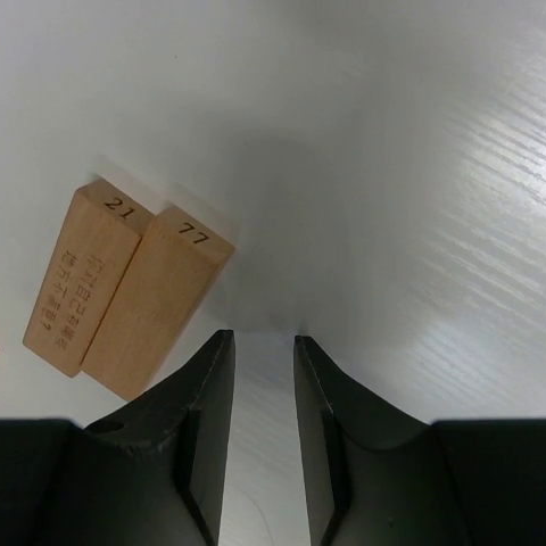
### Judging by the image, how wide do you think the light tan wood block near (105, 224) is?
2.4 centimetres.

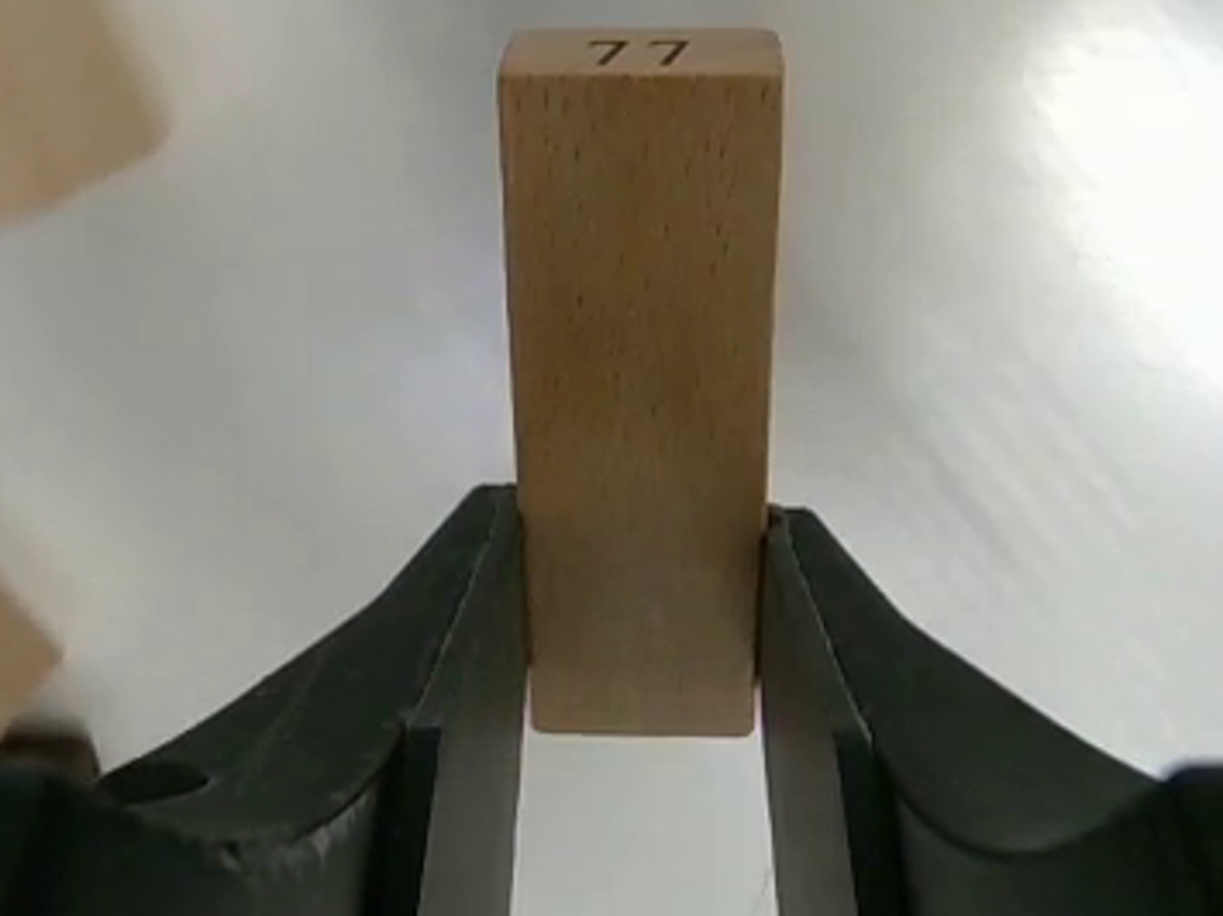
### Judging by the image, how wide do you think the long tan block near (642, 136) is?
2.3 centimetres.

